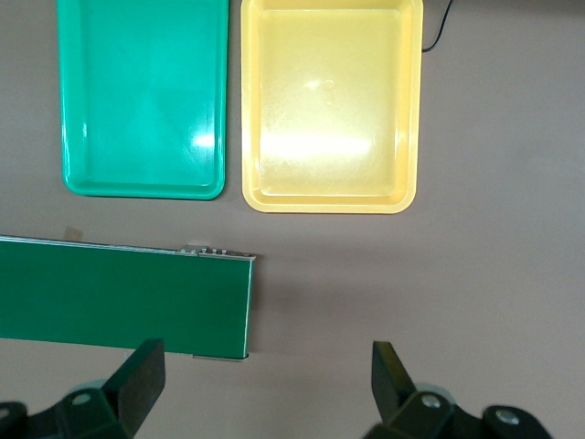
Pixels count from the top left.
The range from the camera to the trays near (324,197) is 56.4 centimetres.
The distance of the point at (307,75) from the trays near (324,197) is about 19.1 centimetres.
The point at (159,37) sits 54.7 centimetres from the camera.
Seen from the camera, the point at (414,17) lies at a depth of 52.2 centimetres.
